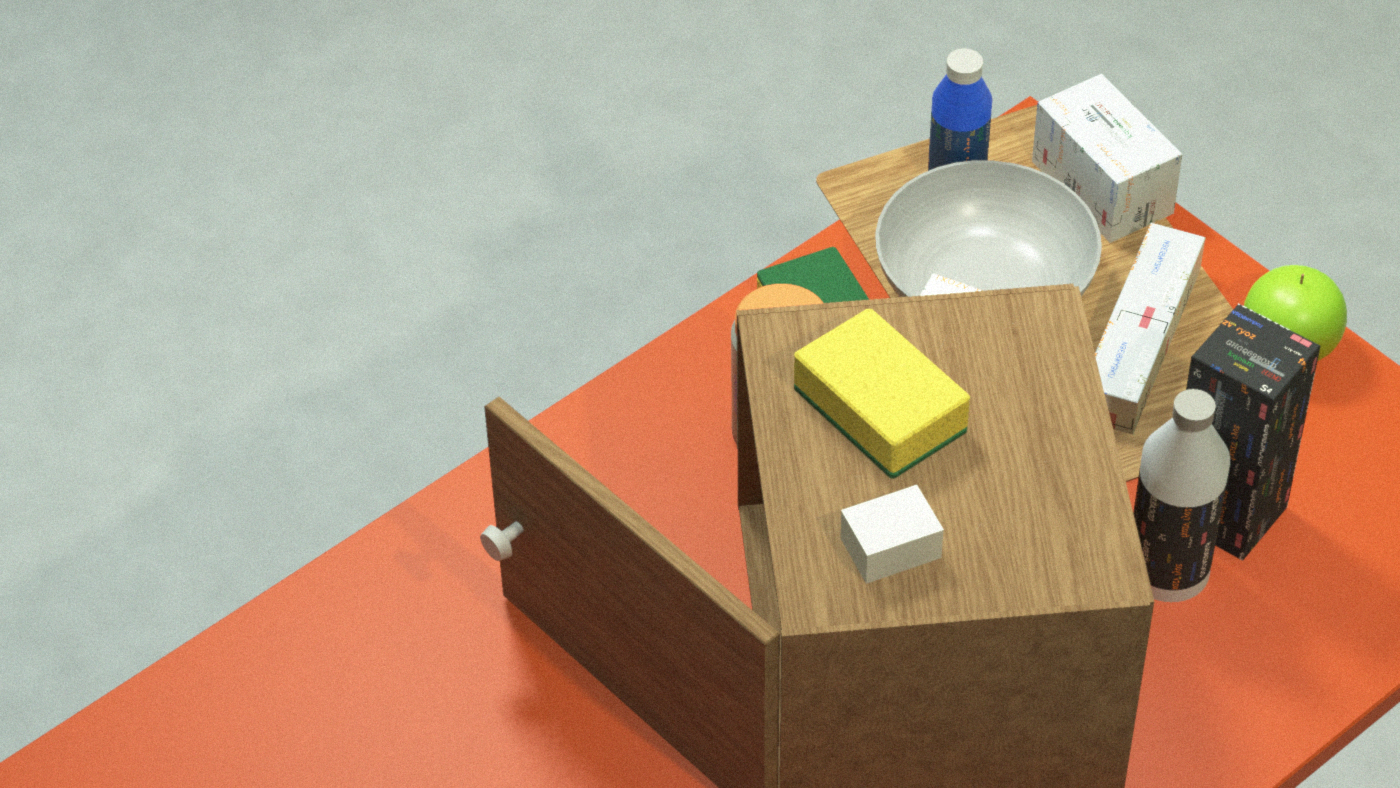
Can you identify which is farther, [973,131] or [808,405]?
[973,131]

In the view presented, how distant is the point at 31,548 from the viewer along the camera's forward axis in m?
3.643

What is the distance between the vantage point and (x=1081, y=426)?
7.262ft

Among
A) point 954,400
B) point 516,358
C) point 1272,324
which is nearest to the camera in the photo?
point 954,400

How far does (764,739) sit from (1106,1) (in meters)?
2.265

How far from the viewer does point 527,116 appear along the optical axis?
410.9cm

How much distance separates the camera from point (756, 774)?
2.219 metres

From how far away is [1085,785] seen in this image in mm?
2268

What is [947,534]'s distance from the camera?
2151 mm

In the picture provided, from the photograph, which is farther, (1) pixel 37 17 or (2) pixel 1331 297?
(1) pixel 37 17

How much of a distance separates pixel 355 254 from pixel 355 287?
0.188 feet

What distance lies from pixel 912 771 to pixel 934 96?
650 millimetres

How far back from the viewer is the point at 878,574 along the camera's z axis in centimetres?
212.2

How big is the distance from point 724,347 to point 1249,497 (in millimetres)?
464

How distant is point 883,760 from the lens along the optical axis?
87.35 inches

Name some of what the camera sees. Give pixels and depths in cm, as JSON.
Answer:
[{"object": "bottle", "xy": [1181, 498], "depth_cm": 230.2}]

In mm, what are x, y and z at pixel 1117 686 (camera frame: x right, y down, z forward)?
(292, 205, 2177)

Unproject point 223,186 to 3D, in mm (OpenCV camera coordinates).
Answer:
(-617, -269, 4031)
